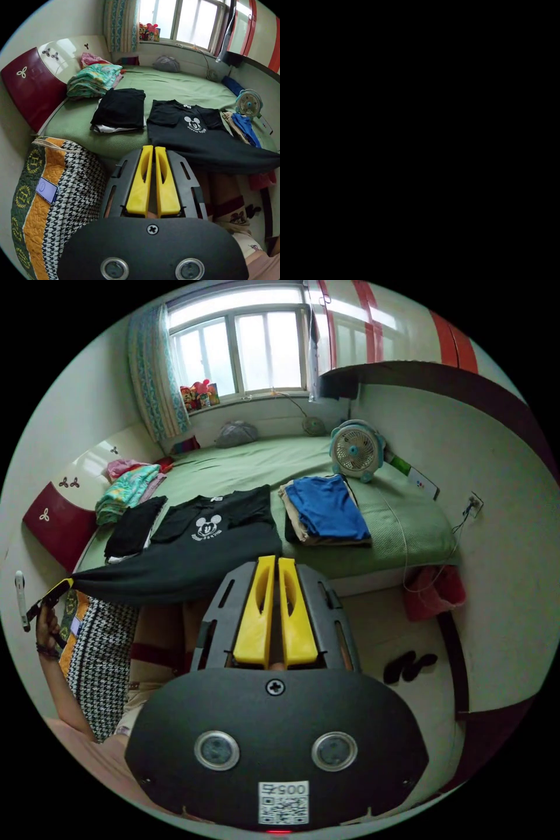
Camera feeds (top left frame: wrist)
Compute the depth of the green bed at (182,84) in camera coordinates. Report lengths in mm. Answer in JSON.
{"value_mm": 1415}
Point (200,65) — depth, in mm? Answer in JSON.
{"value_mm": 1769}
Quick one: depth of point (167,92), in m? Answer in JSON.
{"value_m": 1.122}
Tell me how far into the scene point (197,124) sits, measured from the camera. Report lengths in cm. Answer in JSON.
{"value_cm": 78.4}
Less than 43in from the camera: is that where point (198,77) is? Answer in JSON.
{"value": false}
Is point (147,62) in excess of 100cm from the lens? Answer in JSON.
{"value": true}
